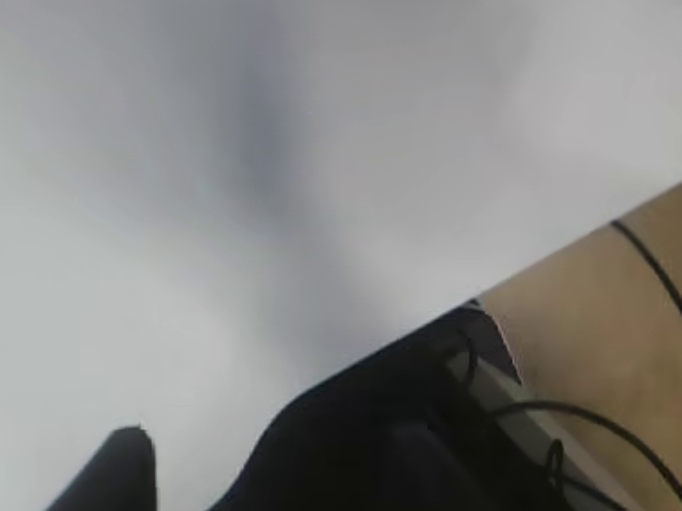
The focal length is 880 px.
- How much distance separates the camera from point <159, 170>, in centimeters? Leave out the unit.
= 35.6
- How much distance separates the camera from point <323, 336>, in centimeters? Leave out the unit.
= 38.4
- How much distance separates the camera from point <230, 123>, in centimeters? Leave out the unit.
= 36.4
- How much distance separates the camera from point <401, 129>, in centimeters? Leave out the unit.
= 38.9
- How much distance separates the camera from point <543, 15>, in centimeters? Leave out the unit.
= 40.6
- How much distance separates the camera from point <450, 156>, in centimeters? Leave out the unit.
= 39.7
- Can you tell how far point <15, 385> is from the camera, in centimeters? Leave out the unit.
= 34.4
